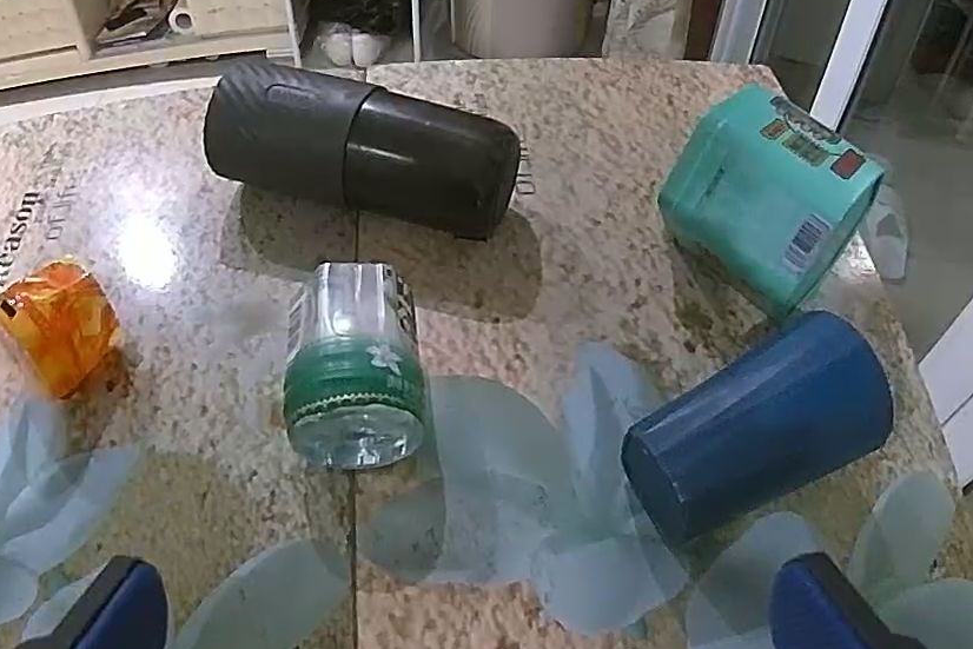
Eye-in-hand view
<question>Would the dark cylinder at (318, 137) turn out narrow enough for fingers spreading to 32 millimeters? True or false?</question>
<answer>false</answer>
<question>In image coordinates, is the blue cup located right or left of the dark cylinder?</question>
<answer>right</answer>
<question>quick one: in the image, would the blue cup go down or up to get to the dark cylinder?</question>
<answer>up</answer>
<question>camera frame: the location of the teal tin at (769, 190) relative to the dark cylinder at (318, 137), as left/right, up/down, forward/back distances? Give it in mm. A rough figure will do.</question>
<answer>right by 230 millimeters, down by 37 millimeters, back by 47 millimeters</answer>
